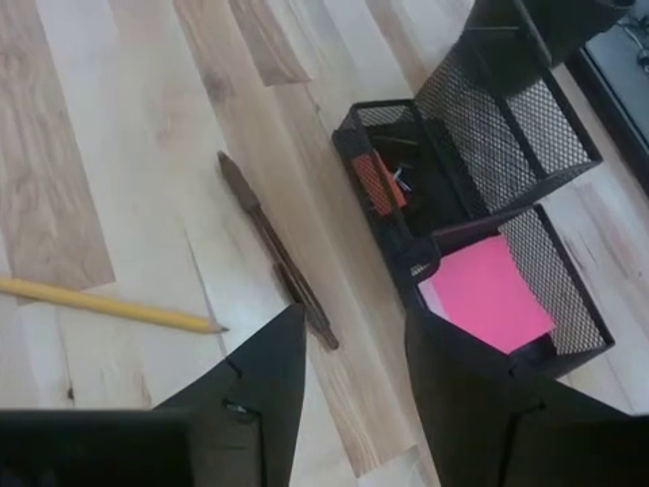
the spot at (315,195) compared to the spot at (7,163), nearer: The spot at (7,163).
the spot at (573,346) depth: 0.298 m.
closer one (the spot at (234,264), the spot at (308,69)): The spot at (234,264).
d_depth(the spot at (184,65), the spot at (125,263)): 0.064 m.
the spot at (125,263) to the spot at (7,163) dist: 0.085 m.
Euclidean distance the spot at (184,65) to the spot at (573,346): 0.329 m.
